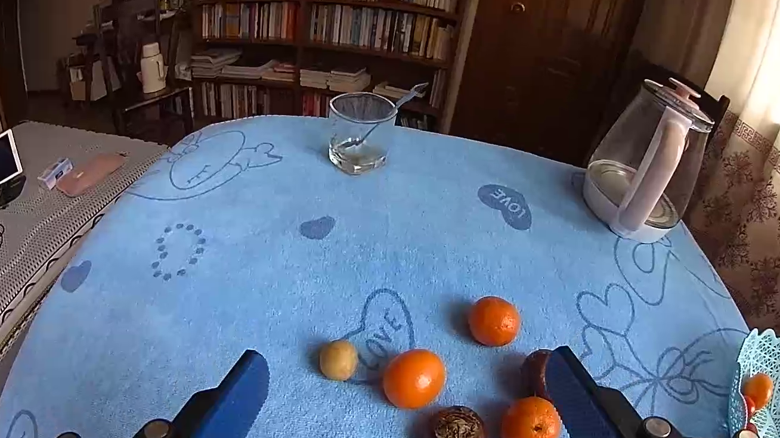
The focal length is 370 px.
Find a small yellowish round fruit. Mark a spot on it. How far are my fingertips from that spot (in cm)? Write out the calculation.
Where the fingertips would meet: at (406, 344), depth ~ 13.1 cm
Small yellowish round fruit: at (339, 355), depth ~ 22.2 cm
Ahead = object depth - fingertip depth = 22.2 - 13.1 = 9.1 cm
Right of the fingertips ~ -4.3 cm
Down from the fingertips ~ 3.2 cm
Total distance = sqrt(ahead**2 + right**2 + down**2) = sqrt(9.1**2 + (-4.3)**2 + 3.2**2) = 10.6 cm
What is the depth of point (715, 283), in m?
0.37
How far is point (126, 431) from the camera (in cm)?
16.1
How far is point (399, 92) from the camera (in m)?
1.82
